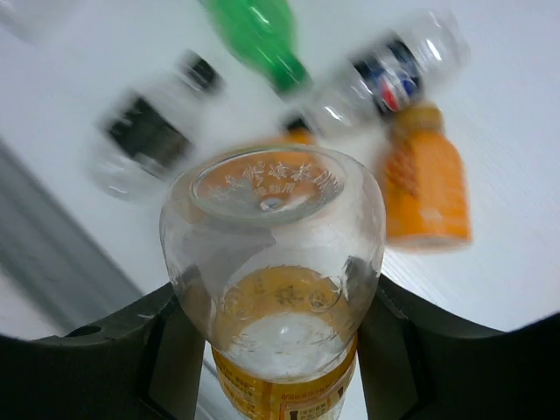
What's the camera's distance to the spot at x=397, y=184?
10.3 in
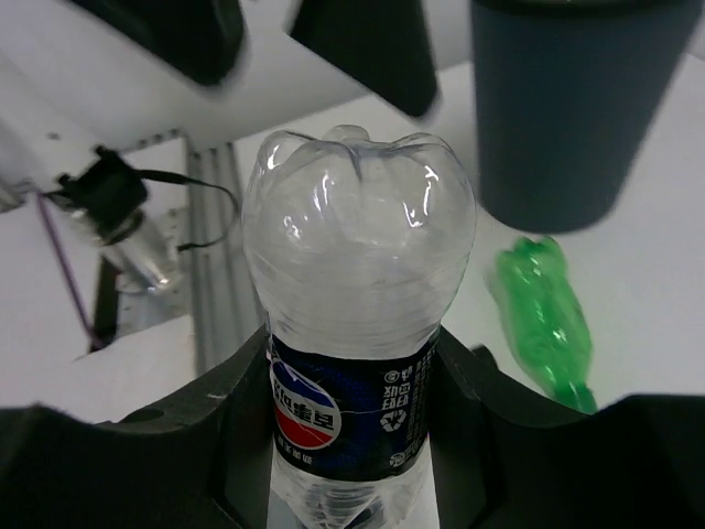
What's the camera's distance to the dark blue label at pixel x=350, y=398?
3.8 in
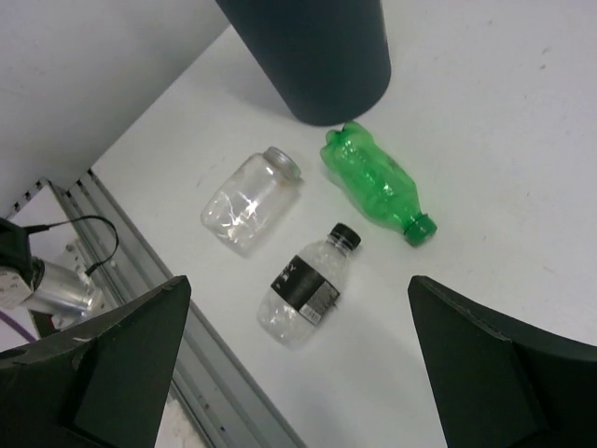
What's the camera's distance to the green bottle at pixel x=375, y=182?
15.4 in
